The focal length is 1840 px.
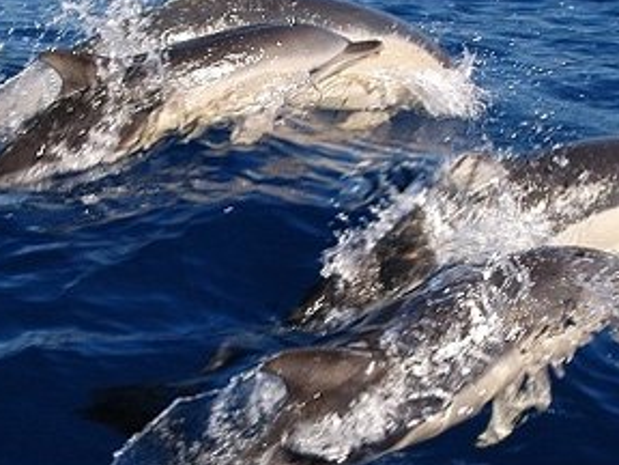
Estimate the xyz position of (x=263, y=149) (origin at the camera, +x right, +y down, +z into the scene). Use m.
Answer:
(-0.39, -0.69, 15.44)

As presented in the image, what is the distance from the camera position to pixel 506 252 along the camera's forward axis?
1210 cm

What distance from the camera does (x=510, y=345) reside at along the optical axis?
10.8 meters

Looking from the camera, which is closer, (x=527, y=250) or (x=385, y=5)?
(x=527, y=250)

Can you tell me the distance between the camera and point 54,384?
10584 millimetres

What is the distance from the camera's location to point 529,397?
1076 centimetres

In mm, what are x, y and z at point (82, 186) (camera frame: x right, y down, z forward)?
(-1733, -353, 14076)

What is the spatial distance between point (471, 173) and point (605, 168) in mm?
1036

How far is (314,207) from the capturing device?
1383 cm

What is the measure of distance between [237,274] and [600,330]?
2480 millimetres

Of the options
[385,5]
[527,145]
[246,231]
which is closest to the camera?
[246,231]

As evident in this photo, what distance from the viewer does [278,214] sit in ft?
44.5

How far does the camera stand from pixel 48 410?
10.3m

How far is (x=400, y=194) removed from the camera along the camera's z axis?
46.1ft

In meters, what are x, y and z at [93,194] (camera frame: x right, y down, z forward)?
(-1.63, -0.28, 13.91)

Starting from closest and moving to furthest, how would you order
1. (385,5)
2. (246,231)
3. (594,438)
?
1. (594,438)
2. (246,231)
3. (385,5)

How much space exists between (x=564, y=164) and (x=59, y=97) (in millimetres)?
4171

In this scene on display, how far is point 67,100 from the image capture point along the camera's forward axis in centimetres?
1480

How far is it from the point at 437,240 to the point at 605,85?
235 inches

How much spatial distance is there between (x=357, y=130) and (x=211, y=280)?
4424 millimetres

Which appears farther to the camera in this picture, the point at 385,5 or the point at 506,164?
the point at 385,5

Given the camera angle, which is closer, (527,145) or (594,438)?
(594,438)

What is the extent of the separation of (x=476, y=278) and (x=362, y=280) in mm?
1120
